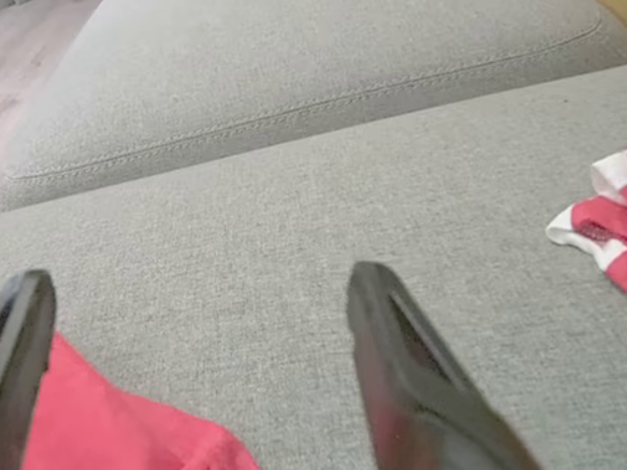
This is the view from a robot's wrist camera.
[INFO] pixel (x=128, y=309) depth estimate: 28.9 centimeters
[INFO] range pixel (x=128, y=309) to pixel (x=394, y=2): 45.6 centimeters
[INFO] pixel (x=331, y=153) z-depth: 38.4 centimeters
